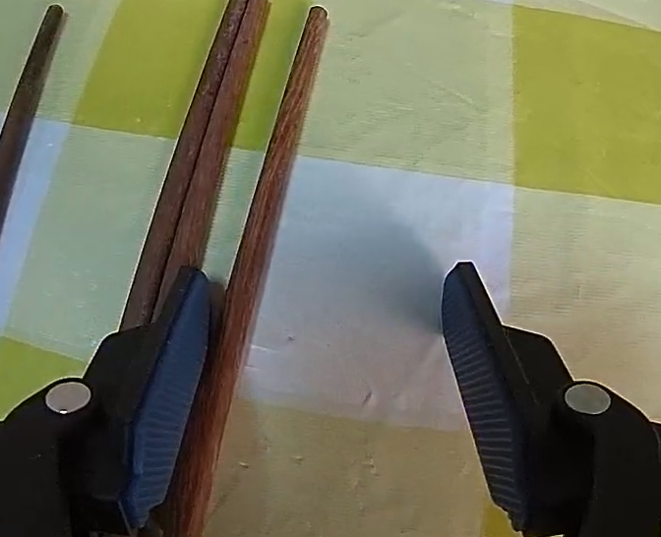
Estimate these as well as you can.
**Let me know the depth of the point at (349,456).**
The camera is 4.9 inches from the point at (349,456).

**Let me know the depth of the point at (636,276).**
The camera is 5.2 inches from the point at (636,276).

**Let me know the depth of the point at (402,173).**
The camera is 5.6 inches from the point at (402,173).

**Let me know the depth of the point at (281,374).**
The camera is 5.1 inches from the point at (281,374).

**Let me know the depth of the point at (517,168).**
The camera is 5.6 inches from the point at (517,168).

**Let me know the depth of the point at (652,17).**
The camera is 6.1 inches from the point at (652,17).

